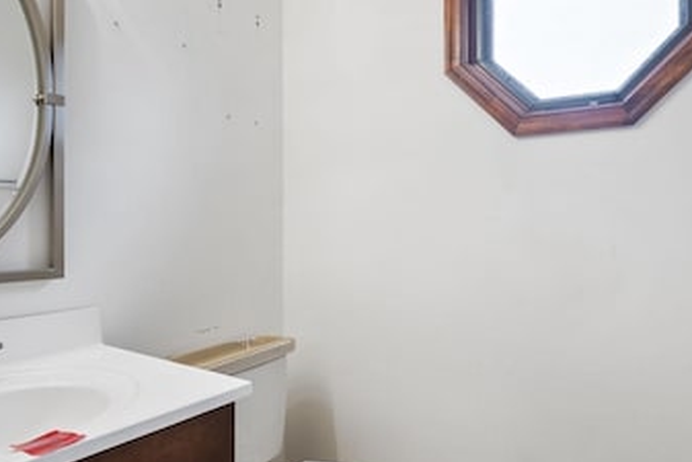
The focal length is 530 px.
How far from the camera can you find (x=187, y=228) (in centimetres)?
157

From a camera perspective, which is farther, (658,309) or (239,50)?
(239,50)

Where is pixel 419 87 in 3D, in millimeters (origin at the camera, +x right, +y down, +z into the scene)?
(221, -440, 1642)

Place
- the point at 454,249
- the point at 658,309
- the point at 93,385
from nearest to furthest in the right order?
the point at 93,385 → the point at 658,309 → the point at 454,249

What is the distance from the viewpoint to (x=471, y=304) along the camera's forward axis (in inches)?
61.9

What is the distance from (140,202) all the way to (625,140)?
128 cm

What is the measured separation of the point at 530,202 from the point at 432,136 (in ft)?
1.16

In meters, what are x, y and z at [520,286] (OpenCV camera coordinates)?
(0.48, 0.16, 1.50)

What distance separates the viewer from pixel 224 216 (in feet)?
5.57

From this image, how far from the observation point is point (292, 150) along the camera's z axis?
1911 mm

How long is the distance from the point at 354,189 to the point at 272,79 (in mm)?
511

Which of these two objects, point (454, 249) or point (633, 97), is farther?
point (454, 249)

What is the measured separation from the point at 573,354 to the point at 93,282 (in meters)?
1.27

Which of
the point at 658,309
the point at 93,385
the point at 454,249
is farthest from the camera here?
the point at 454,249

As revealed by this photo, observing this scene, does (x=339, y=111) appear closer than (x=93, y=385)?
No

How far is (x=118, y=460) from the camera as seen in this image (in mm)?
806

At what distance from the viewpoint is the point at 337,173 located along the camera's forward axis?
5.93ft

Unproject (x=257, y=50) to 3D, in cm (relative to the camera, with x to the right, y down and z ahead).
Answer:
(-31, -62, 182)

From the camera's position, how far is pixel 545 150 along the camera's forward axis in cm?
146

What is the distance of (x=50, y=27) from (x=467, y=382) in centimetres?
145

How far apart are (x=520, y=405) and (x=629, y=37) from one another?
1018 millimetres

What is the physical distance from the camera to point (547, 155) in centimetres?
146

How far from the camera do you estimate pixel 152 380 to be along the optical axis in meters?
1.03
